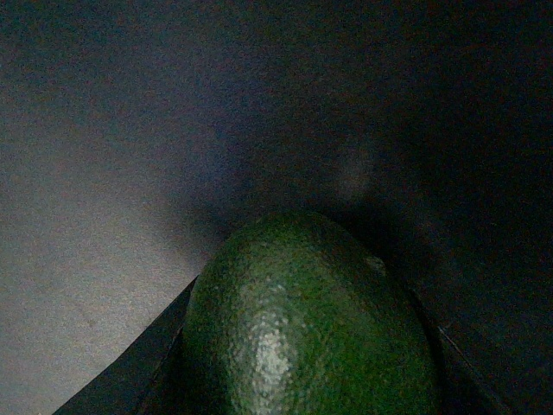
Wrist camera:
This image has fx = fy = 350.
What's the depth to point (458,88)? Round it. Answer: 10 centimeters
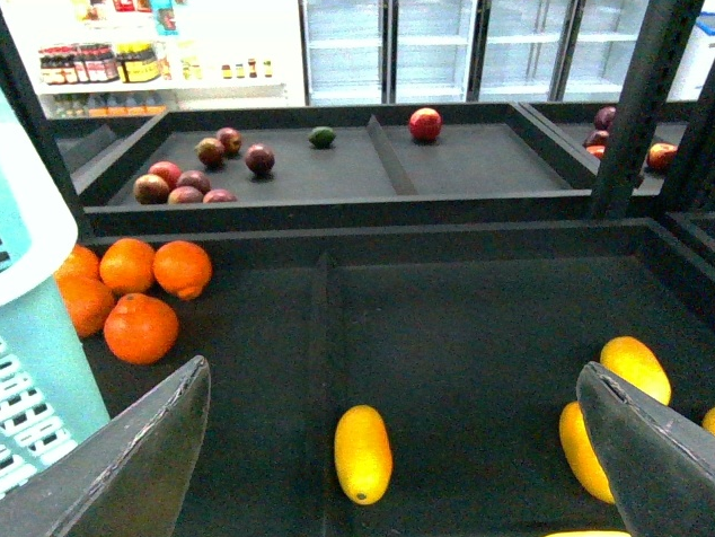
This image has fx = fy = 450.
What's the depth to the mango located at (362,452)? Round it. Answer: 47 centimeters
